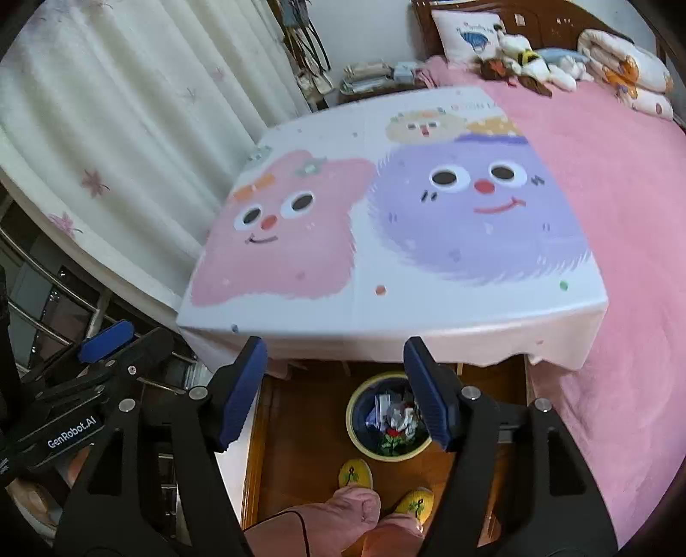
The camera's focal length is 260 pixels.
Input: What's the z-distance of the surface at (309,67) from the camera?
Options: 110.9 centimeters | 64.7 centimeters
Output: 110.9 centimeters
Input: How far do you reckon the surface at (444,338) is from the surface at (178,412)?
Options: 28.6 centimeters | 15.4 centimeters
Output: 28.6 centimeters
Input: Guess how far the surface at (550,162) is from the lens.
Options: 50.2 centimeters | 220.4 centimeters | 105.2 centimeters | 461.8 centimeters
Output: 50.2 centimeters
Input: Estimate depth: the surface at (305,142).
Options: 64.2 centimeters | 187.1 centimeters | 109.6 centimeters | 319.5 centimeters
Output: 64.2 centimeters
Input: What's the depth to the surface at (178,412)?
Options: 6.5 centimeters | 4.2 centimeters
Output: 6.5 centimeters
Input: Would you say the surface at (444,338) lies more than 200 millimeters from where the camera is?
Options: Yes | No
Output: Yes
